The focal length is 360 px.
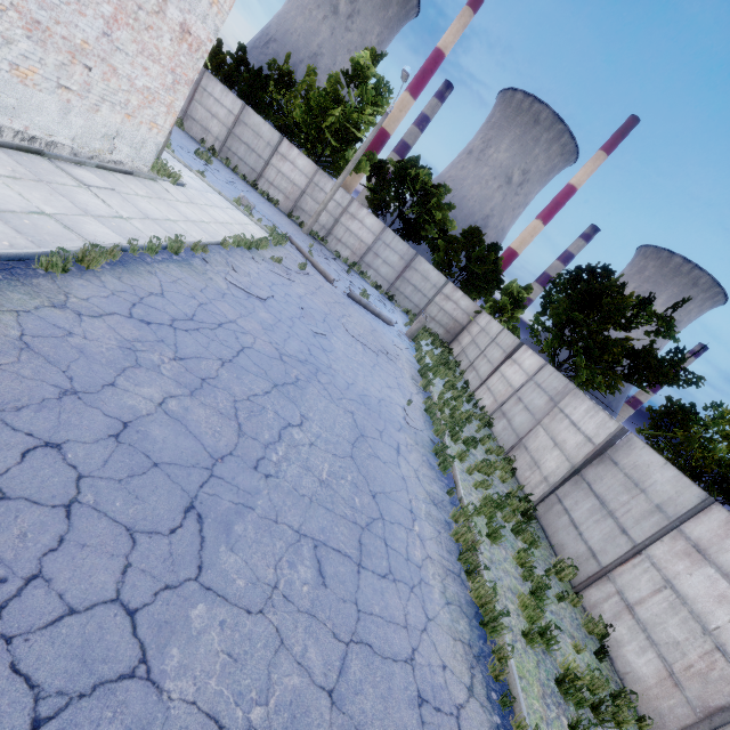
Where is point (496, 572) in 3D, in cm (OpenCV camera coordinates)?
(262, 412, 726)

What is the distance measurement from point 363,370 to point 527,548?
20.3 ft

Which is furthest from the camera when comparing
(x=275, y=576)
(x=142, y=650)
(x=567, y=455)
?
(x=567, y=455)

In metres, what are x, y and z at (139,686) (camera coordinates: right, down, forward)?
(-1.65, 2.35, 2.67)

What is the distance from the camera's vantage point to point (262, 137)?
77.8 feet

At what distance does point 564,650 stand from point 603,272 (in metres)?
17.2

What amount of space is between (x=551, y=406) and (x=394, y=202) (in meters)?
25.8

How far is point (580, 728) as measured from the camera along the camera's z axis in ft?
16.9

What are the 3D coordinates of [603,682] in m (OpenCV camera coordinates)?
(4.03, 5.35, 6.15)

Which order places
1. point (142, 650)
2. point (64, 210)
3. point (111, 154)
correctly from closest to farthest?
1. point (142, 650)
2. point (64, 210)
3. point (111, 154)

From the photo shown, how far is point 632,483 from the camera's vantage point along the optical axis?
9.48m

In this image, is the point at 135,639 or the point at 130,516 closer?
the point at 135,639

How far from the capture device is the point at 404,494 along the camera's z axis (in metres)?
7.18

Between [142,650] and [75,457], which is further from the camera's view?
[75,457]

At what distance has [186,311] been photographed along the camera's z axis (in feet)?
23.0

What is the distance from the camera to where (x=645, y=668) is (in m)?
7.00

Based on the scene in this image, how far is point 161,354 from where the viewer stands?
5.61 meters

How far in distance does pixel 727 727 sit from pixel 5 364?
11270 mm

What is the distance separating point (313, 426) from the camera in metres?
6.89

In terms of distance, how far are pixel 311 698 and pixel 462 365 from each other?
21291 mm

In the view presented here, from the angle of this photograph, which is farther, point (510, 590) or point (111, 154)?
point (111, 154)

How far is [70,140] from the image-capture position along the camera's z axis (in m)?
8.55

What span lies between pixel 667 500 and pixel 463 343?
1769 centimetres
